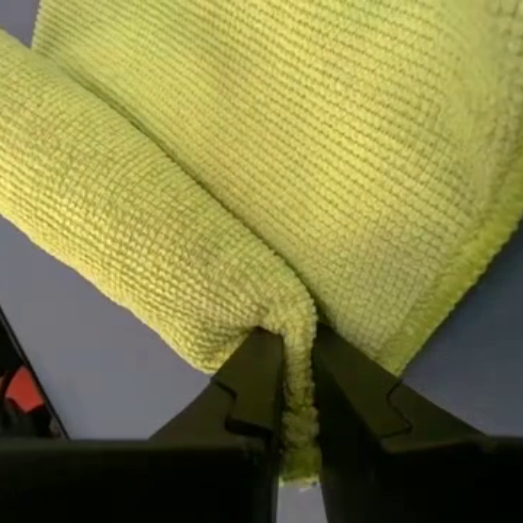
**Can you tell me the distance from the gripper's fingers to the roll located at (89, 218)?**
Around 5.9 centimetres.

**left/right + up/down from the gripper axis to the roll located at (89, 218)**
4.9 centimetres to the left, 2.5 centimetres up.

